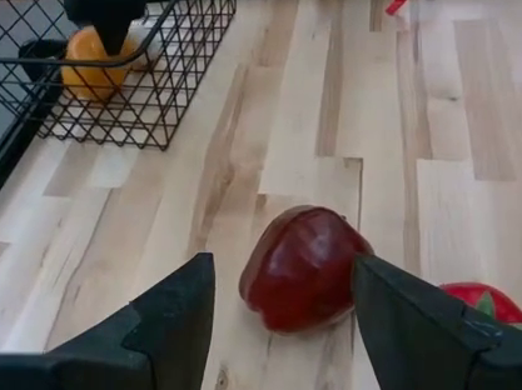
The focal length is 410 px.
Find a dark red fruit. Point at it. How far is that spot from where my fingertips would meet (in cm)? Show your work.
Where the fingertips would meet: at (285, 269), depth: about 11.0 cm
Dark red fruit: at (303, 268), depth: about 23.3 cm
Ahead = object depth - fingertip depth = 23.3 - 11.0 = 12.3 cm
Right of the fingertips: about 2.2 cm
Down from the fingertips: about 2.1 cm
Straight-line distance = sqrt(ahead^2 + right^2 + down^2) = sqrt(12.3^2 + 2.2^2 + 2.1^2) = 12.7 cm
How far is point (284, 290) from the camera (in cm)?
23.7
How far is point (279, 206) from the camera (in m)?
0.342
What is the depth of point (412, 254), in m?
0.296
